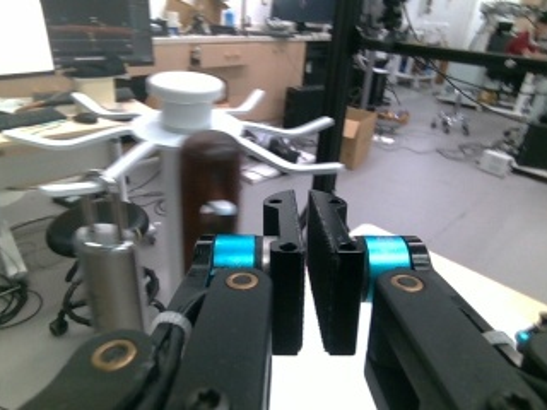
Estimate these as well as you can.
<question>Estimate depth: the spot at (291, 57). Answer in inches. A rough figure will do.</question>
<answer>The spot at (291, 57) sits about 136 inches away.</answer>
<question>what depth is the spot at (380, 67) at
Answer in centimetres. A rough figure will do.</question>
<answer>Somewhere near 407 centimetres.</answer>
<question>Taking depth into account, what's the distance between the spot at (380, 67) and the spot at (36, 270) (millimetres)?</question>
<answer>Around 3763 millimetres.</answer>
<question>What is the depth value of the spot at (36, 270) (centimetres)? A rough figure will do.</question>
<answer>Maybe 160 centimetres.</answer>
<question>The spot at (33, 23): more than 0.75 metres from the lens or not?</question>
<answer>yes</answer>
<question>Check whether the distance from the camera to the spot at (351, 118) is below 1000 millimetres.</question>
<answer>no</answer>
